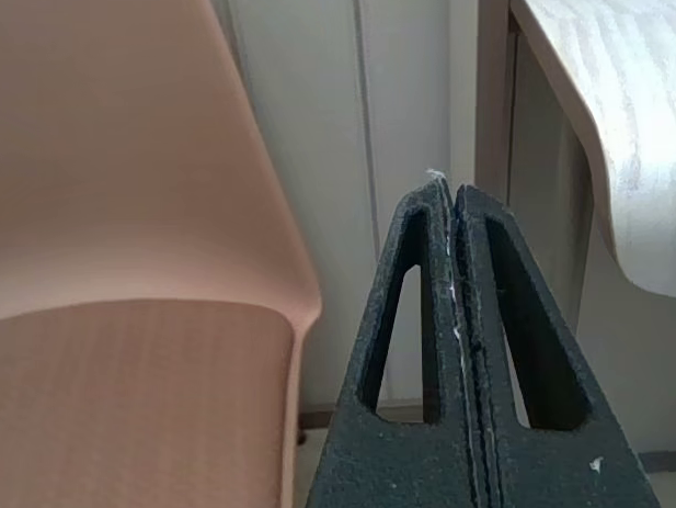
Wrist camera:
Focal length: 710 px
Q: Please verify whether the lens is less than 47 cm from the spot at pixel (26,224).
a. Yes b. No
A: b.
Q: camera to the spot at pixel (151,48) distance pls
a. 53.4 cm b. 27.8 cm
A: a.
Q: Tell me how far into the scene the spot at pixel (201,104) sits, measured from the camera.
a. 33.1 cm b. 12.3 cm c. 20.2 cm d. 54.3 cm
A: d.
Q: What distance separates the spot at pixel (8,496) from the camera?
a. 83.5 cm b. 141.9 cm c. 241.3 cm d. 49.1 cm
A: d.
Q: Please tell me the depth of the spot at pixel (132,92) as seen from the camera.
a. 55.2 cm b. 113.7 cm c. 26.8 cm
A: a.
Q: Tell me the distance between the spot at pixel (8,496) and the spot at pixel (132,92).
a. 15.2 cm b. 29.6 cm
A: b.
